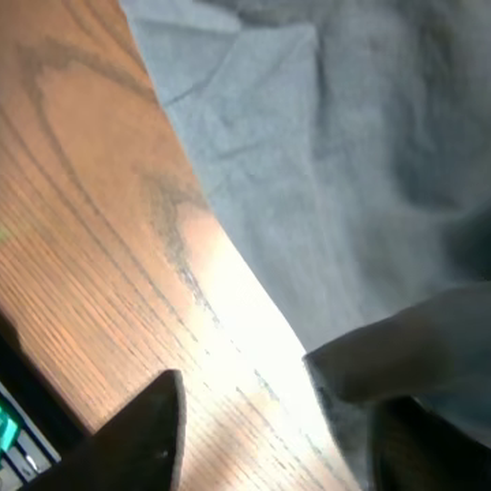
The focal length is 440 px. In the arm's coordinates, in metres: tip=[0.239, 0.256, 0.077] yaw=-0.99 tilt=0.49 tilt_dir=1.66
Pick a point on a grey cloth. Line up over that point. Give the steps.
Grey cloth: pixel (441, 143)
Spot straight below the gripper: (372, 291)
Error right in the image ≈ 0.022 m
Error up in the image ≈ 0.056 m
Image right, in the arm's axes = (cos(yaw), sin(yaw)) = (cos(-0.99), sin(-0.99)) = (0.549, -0.836)
Image up, in the arm's axes = (-sin(yaw), cos(yaw)) = (0.836, 0.549)
Move = error right × image right + error up × image up = 0.022 × (0.549, -0.836) + 0.056 × (0.836, 0.549) = (0.059, 0.012) m
Goal = tip + move = (0.239, 0.256) + (0.059, 0.012) = (0.298, 0.268) m
Distance to move = √(0.059² + 0.012²) = 0.060 m
Lined up before the move (within 0.02 m)? 0.060 ≥ 0.02, so no
